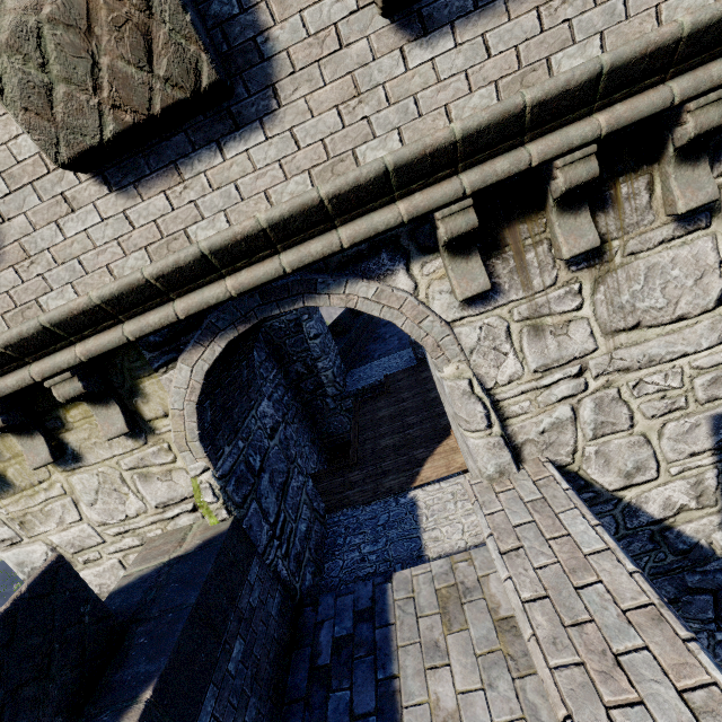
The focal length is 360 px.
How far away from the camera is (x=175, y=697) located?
2.76 m

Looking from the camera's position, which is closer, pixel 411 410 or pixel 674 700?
pixel 674 700

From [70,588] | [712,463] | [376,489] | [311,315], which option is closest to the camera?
[70,588]

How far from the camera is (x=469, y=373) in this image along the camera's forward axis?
12.2 ft

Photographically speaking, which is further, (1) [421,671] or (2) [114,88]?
(1) [421,671]

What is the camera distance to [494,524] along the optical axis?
3.54m

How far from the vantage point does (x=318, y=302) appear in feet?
11.5

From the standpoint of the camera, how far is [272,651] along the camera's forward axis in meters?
4.02

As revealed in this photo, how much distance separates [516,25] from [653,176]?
5.95 ft

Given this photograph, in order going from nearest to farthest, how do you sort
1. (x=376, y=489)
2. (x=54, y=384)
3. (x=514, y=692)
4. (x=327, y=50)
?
(x=327, y=50), (x=514, y=692), (x=54, y=384), (x=376, y=489)

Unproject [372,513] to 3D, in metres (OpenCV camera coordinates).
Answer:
(0.22, 2.78, 6.57)

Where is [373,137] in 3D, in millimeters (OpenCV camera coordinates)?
(97, -1679, 2707)

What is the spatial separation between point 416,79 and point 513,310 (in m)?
2.14

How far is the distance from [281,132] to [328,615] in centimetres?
523

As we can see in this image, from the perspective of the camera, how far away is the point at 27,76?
224cm

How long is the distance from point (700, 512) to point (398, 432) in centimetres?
541

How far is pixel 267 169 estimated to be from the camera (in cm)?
279

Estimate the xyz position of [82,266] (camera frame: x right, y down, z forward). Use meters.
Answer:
(-2.34, -0.79, 3.04)

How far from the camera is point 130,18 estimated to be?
2148 mm

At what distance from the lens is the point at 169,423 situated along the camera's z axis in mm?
4043

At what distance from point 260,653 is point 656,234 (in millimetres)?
5743

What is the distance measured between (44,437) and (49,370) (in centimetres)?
111

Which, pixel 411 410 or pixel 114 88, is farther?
pixel 411 410
